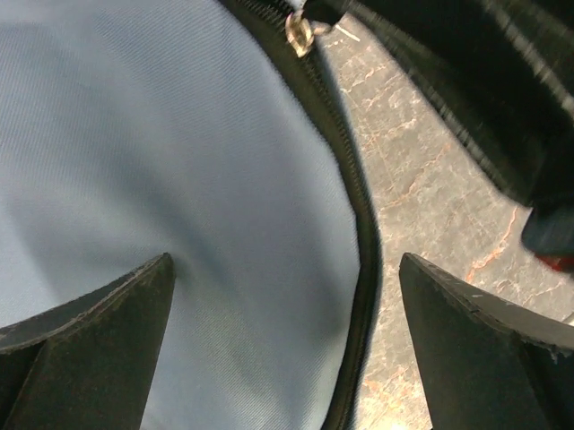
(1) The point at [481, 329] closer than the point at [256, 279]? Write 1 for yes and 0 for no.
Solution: 1
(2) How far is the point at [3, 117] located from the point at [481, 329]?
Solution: 17.9 cm
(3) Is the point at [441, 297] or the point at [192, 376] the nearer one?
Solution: the point at [441, 297]
